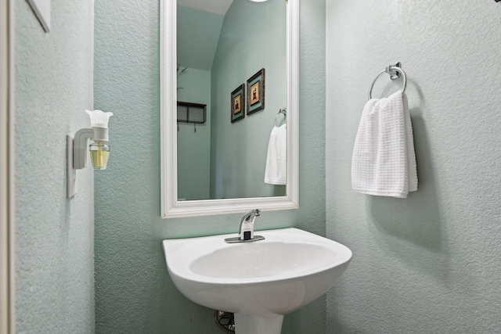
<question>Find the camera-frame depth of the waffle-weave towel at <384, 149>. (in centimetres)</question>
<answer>~101.8 cm</answer>
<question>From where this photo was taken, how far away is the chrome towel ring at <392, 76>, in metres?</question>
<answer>~1.063 m</answer>
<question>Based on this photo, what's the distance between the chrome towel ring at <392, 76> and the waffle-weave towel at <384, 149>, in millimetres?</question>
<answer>~263 mm</answer>
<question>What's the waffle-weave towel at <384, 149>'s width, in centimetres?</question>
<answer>~20.0 cm</answer>
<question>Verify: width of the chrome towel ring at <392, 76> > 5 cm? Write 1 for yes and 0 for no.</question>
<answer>1</answer>
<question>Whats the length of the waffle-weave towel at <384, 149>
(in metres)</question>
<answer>~0.323 m</answer>
